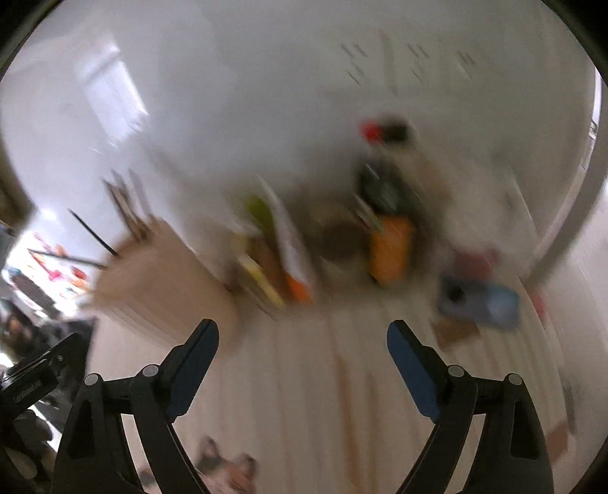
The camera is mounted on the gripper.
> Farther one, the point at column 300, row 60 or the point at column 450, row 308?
point at column 450, row 308
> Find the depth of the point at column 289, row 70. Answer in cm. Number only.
23.8
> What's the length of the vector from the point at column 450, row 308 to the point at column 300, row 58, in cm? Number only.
40.5
